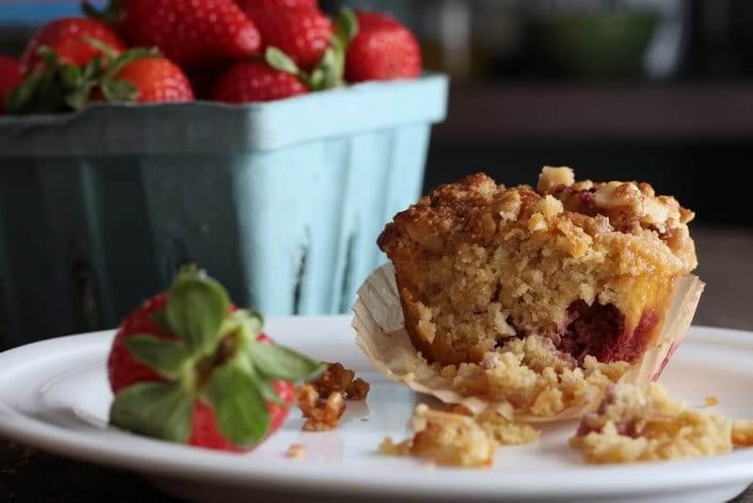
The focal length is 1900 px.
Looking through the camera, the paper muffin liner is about 0.44 m away.
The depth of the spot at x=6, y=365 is 0.42 m.
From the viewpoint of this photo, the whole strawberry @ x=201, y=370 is 0.36 m away.
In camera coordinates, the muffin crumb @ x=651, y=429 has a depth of 0.39 m.
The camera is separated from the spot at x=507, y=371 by 0.42 m.
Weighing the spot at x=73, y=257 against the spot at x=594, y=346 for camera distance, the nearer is the spot at x=594, y=346.
